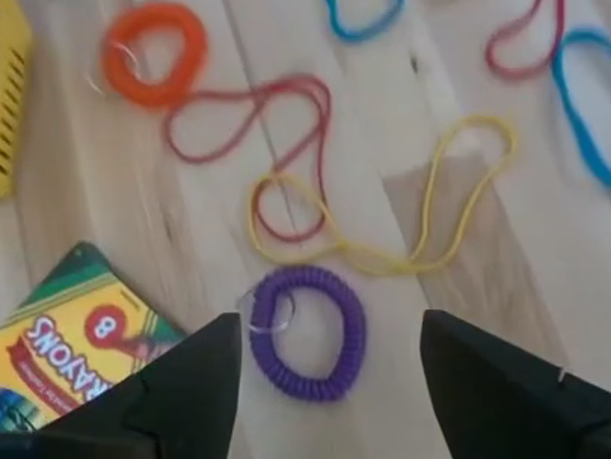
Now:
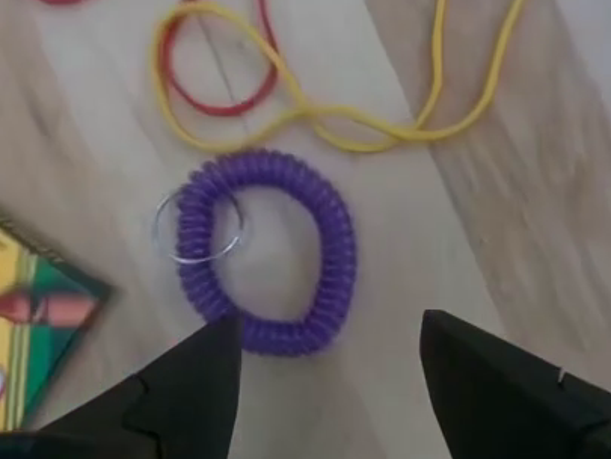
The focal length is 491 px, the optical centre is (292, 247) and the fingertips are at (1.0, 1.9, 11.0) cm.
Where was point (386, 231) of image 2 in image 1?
[386, 328]
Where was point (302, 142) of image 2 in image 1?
[337, 264]
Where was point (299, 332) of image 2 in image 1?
[324, 385]
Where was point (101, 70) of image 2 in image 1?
[214, 205]
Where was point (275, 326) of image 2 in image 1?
[309, 381]
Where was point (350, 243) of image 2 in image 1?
[362, 331]
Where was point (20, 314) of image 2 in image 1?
[141, 353]
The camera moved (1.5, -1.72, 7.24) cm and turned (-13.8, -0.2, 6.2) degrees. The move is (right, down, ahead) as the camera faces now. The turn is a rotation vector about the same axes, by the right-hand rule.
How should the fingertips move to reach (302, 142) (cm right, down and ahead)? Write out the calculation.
Same point in image 1: (337, 264)
Lens distortion: small
With the camera's turn undone = (337, 264) rotated by (13.8, 0.2, -6.2) degrees = (335, 139)
Parallax in x = 335 - 302 = 33 px
Pixels from centre = 335 - 292 = 43 px
Depth = (focal length * move right - pixels from centre * move ahead) / parallax = (491 * 1.5 - 43 * 7.24) / 33 = (736.5 - 311.32) / 33 = 425.18 / 33 = 12.9 cm
Right of the camera = (x - centre x) * depth / focal length = (302 - 292) * 12.9 / 491 = 0.3 cm
Down from the camera = (y - centre y) * depth / focal length = (142 - 247) * 12.9 / 491 = -2.8 cm
Offset = (right, down, depth) - fingertips = (0.3, -2.8, 12.9) - (1.0, 1.9, 11.0) = (-0.7, -4.7, 1.9) cm
Is that point where the fingertips would close? no
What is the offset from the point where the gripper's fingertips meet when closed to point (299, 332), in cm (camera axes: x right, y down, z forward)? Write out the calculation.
Same point in image 1: (324, 385)
Lens distortion: small
With the camera's turn undone = (324, 385) rotated by (13.8, 0.2, -6.2) degrees = (332, 259)
Parallax in y = 259 - 332 = -73 px
Pixels from centre = 259 - 247 = 12 px
Depth = (focal length * move down - pixels from centre * move ahead) / parallax = (491 * (-1.72) - 12 * 7.24) / (-73) = (-844.52 - 86.88) / (-73) = -931.4 / (-73) = 12.8 cm
Right of the camera = (x - centre x) * depth / focal length = (299 - 292) * 12.8 / 491 = 0.2 cm
Down from the camera = (y - centre y) * depth / focal length = (332 - 247) * 12.8 / 491 = 2.2 cm
Offset = (right, down, depth) - fingertips = (0.2, 2.2, 12.8) - (1.0, 1.9, 11.0) = (-0.8, 0.3, 1.8) cm
Is that point where the fingertips would close? no
